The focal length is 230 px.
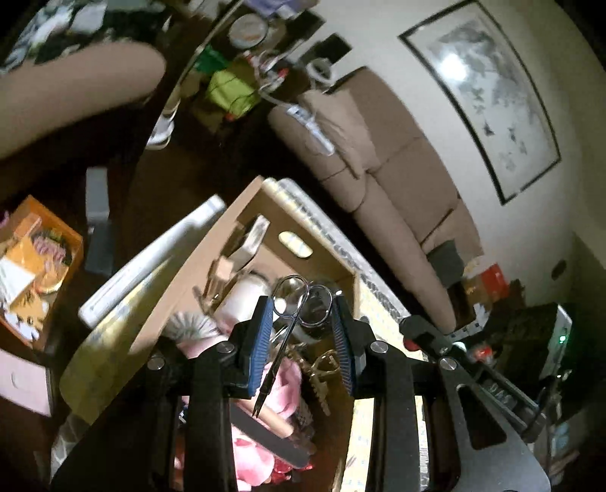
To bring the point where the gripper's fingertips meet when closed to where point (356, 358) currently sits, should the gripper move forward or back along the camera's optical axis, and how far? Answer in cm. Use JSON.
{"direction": "back", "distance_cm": 5.5}

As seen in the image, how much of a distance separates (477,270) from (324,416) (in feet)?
8.155

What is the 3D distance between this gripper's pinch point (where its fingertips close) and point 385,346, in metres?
0.061

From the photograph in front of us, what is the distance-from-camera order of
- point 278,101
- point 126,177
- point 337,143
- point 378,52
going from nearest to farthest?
point 126,177 < point 278,101 < point 337,143 < point 378,52

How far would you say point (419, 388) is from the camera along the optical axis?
0.065 metres

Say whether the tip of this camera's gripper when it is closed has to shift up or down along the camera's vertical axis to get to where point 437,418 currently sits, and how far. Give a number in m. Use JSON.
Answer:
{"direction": "down", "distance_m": 0.022}

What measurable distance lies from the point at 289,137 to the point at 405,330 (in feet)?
3.156

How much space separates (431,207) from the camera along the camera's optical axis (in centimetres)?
153.4

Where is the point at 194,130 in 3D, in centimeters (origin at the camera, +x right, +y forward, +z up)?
(-55.8, 102.9, 59.2)

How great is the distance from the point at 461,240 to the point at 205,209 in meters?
1.826

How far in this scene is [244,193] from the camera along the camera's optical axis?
27.6 cm

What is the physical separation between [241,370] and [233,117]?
4.034 feet

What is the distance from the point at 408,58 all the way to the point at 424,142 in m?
0.670

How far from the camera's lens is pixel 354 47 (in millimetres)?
1183

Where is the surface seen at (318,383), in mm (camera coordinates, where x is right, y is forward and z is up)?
(21, 241, -166)

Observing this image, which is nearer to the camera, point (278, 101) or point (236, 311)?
point (236, 311)

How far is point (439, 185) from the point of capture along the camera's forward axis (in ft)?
4.844

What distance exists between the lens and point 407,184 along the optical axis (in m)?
1.482

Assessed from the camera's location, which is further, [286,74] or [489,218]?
[489,218]

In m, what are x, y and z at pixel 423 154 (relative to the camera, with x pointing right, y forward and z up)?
(0.863, 1.407, 0.629)

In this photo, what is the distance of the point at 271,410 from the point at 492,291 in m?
2.567

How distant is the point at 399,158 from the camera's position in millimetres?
1422

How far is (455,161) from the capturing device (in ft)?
4.822

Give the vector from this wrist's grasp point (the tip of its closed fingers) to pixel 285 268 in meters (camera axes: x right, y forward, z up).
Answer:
(-0.026, 0.266, -0.007)

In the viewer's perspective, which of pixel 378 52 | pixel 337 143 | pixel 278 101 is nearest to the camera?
pixel 278 101

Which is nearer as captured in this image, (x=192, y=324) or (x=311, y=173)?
(x=192, y=324)

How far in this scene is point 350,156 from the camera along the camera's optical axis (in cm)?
103.9
